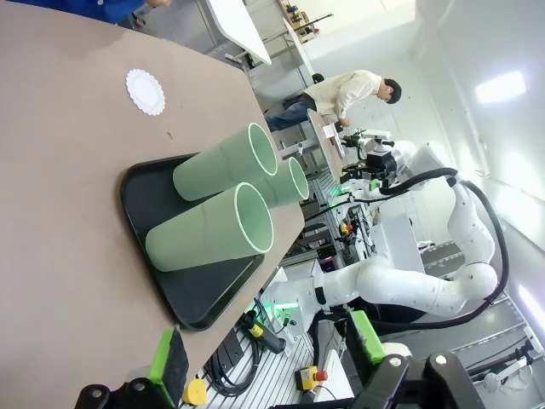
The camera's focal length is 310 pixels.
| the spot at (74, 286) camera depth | 0.27 meters |
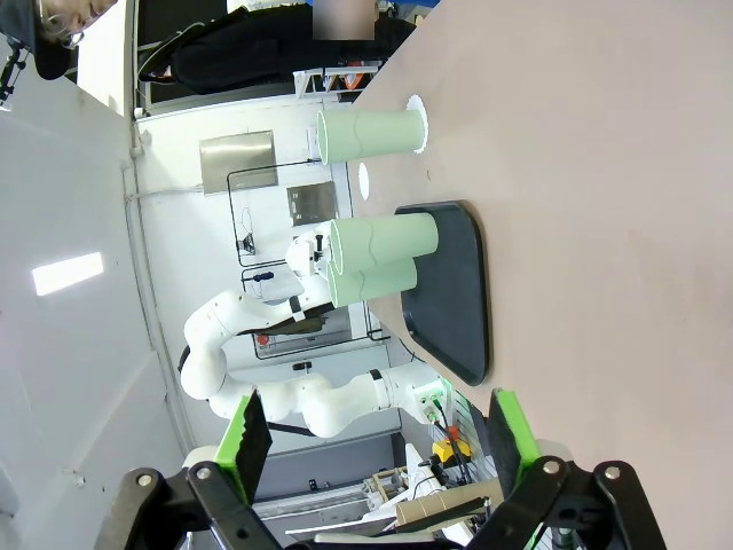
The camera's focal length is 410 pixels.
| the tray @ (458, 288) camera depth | 0.60 meters |
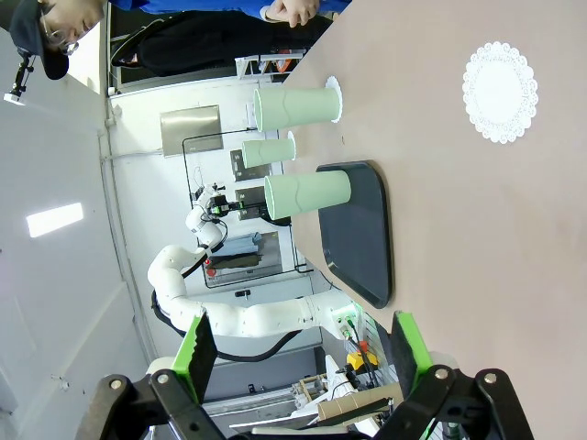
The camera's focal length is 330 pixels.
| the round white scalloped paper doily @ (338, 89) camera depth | 0.61 meters |
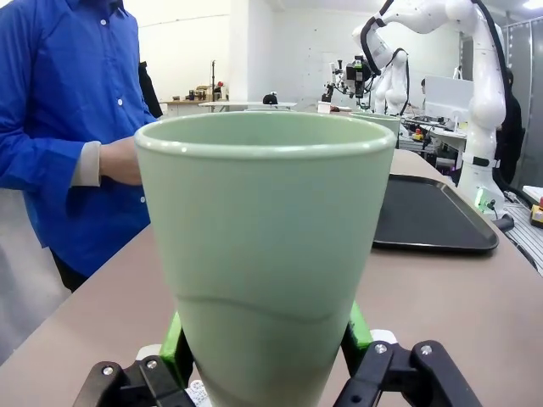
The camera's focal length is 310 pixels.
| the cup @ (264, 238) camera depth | 0.06 meters |
